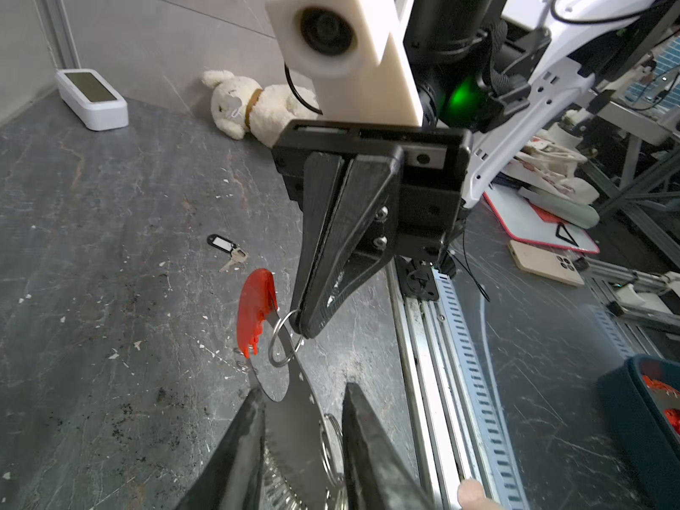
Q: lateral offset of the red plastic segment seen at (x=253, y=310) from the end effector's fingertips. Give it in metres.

Left 0.027 m

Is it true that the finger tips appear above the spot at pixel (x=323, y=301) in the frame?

No

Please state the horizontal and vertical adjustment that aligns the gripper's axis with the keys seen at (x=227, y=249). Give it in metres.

Left 0.118 m; down 0.128 m

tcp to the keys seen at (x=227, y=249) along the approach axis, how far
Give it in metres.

About 0.343 m

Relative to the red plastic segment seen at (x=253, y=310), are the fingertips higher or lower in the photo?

Lower

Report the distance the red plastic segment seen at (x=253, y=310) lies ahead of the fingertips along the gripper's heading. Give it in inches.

About 2.6 in

